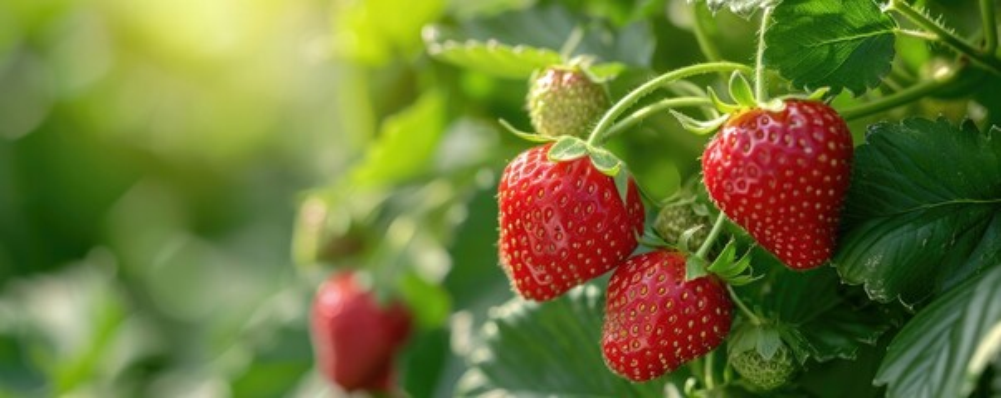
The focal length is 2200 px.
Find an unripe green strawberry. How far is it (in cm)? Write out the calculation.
Location: (565, 101)
Edge pixels: (528, 101), (608, 101)
Size in the image = 608 - 528 = 80 px
Real size ≈ 1.8 cm
Distance from the camera = focal length * real size / size in the image = 2200 * 1.8 / 80 = 49.5 cm
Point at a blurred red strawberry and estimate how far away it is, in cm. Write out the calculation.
Location: (357, 335)
Edge pixels: (336, 274), (377, 390)
Size in the image = sqrt((377 - 336)^2 + (390 - 274)^2) = 123 px
Real size ≈ 3.9 cm
Distance from the camera = focal length * real size / size in the image = 2200 * 3.9 / 123 = 69.8 cm
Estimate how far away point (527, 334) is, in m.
0.538
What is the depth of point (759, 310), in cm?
46.0
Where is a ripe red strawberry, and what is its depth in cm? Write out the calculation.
Location: (782, 178)
Edge pixels: (762, 110), (809, 267)
Size in the image = sqrt((809 - 762)^2 + (267 - 110)^2) = 164 px
Real size ≈ 3.3 cm
Distance from the camera = focal length * real size / size in the image = 2200 * 3.3 / 164 = 44.3 cm
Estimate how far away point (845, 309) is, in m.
0.469
